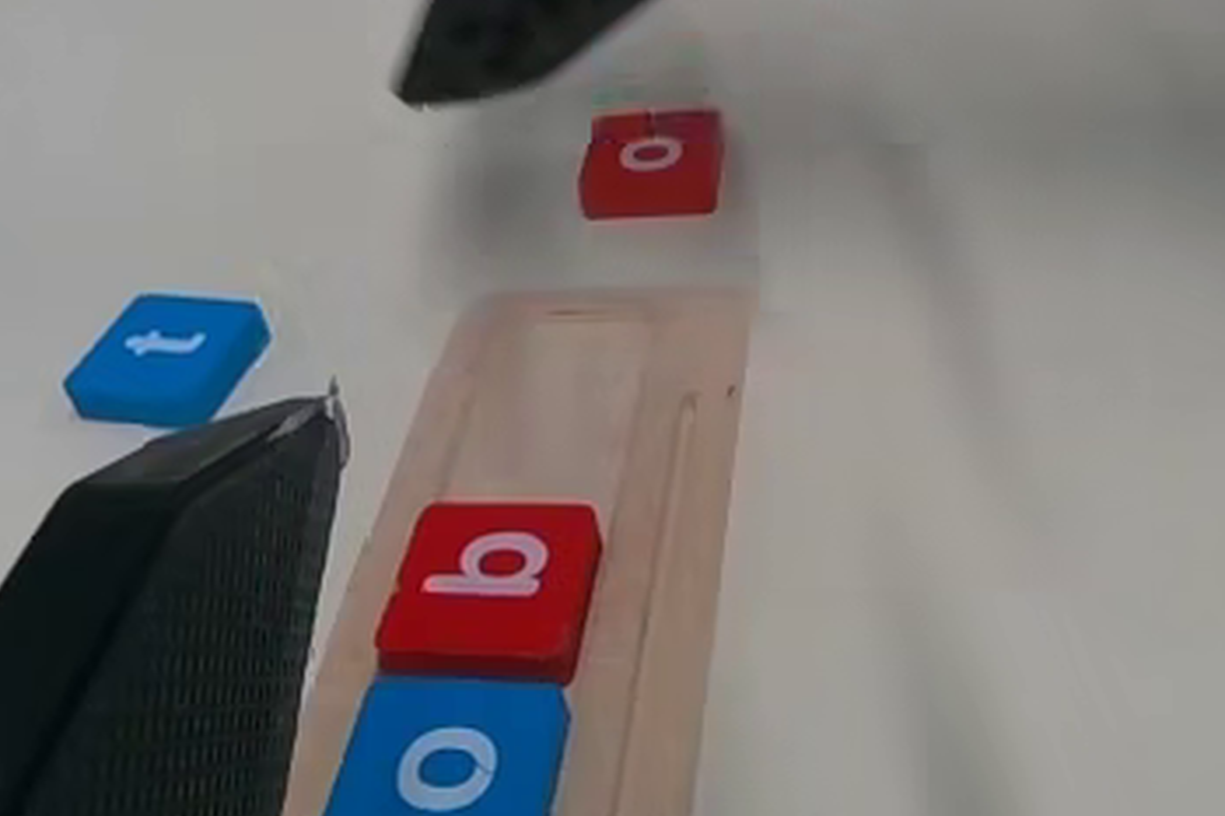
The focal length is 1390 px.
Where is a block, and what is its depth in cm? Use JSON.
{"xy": [442, 793], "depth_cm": 20.5}
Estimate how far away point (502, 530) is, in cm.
24.8
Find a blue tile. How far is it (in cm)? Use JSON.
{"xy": [169, 355], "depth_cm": 30.2}
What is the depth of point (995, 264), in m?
0.305
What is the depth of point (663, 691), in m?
0.224
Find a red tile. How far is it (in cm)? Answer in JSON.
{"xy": [498, 576], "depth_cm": 23.9}
